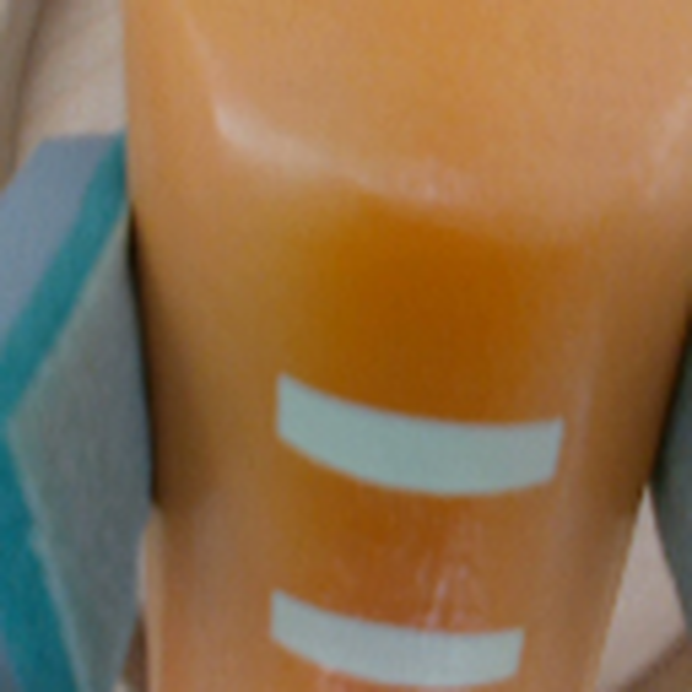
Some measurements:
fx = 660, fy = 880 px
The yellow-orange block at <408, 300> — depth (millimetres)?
The camera is 51 millimetres from the yellow-orange block at <408, 300>.
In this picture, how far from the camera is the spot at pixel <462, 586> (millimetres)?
About 62 millimetres.
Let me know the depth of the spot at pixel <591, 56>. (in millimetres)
It's roughly 52 millimetres from the lens.
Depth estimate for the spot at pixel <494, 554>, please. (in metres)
Its depth is about 0.061 metres.
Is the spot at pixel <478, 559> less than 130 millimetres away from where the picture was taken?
yes
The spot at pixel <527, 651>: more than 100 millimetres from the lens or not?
no
